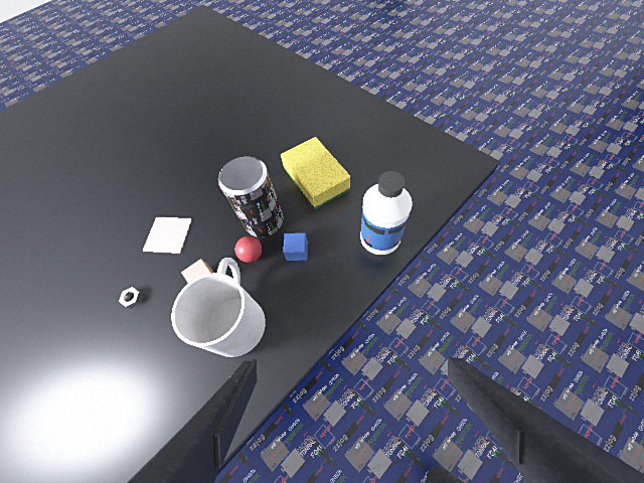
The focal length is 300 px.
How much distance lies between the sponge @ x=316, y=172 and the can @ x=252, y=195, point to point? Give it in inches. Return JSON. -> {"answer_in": 5.7}
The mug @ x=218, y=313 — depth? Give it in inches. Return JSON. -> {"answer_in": 16.8}
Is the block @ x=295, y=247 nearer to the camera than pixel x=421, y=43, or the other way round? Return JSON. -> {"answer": "block @ x=295, y=247"}
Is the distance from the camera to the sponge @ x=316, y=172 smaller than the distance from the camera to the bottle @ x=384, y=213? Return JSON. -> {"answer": false}
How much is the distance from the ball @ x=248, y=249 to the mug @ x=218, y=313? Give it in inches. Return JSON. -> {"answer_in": 4.0}
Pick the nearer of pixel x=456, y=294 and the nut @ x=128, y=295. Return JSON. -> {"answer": "nut @ x=128, y=295"}
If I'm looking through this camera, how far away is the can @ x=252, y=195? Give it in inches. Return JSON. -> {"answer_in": 15.2}
